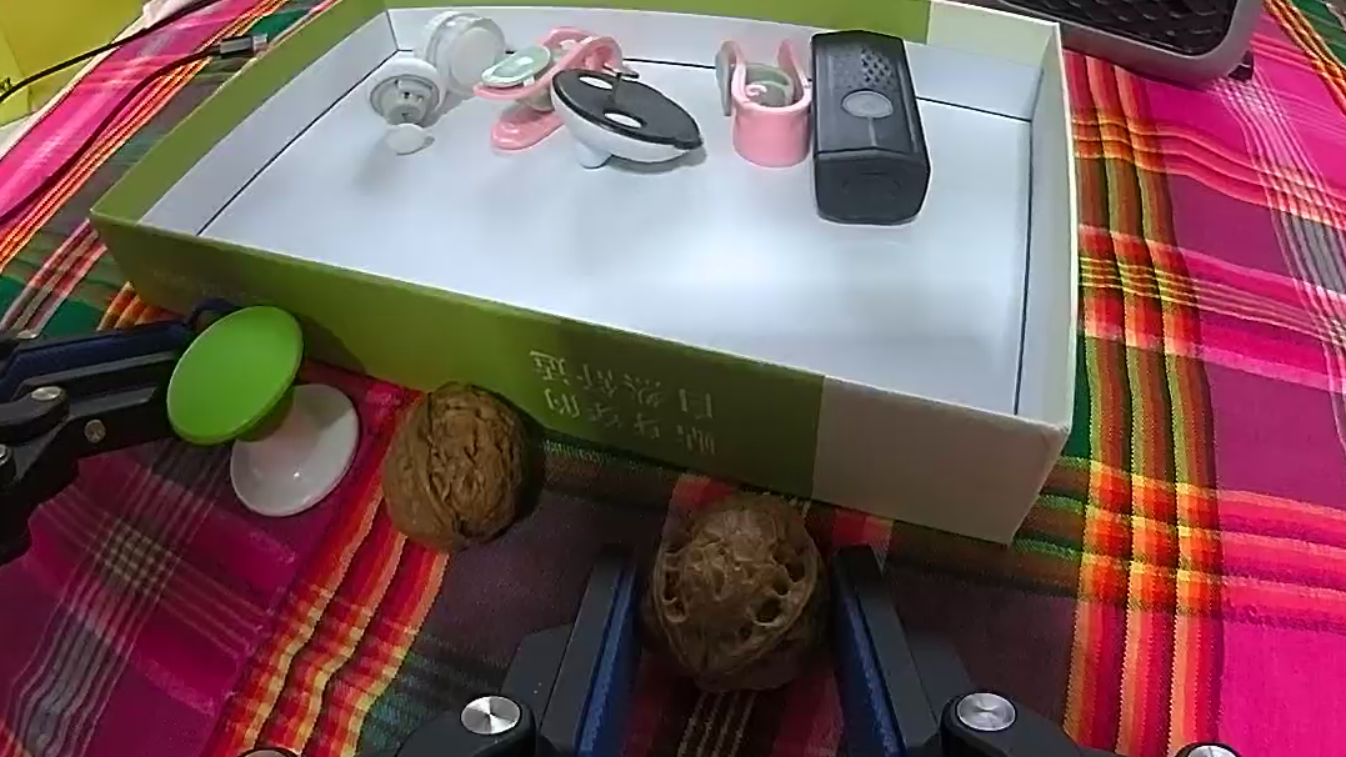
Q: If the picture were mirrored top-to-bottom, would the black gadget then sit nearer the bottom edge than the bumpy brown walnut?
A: yes
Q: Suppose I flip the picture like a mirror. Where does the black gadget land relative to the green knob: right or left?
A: left
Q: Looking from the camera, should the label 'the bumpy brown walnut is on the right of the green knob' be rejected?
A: no
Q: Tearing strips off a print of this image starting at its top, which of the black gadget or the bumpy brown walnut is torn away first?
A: the black gadget
